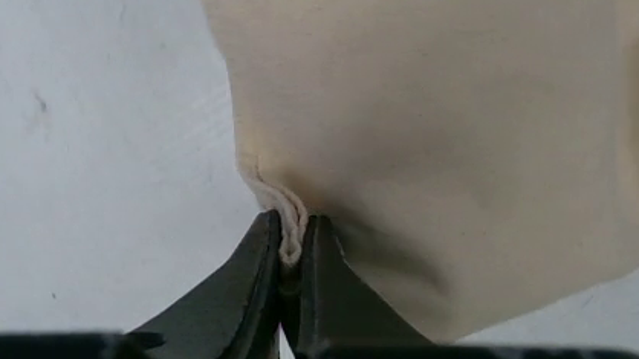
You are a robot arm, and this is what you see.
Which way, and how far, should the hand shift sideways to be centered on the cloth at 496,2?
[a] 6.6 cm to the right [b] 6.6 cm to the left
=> [a]
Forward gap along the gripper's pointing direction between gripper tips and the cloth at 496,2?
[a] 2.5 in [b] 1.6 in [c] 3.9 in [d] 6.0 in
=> [c]
